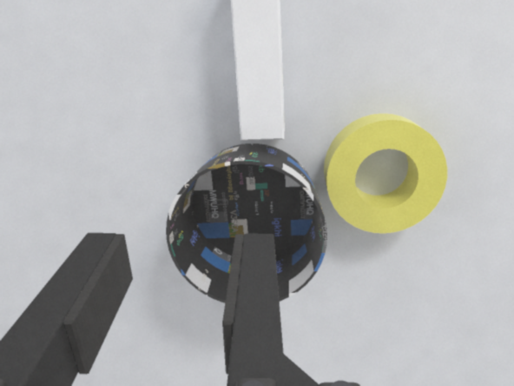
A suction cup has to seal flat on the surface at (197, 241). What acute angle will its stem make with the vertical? 86°
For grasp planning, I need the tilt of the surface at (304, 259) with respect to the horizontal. 87°
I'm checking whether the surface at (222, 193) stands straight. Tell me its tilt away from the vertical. 90°
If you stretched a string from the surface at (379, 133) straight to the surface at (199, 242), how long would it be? 11 cm
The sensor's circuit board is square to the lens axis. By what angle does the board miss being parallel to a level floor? 21°
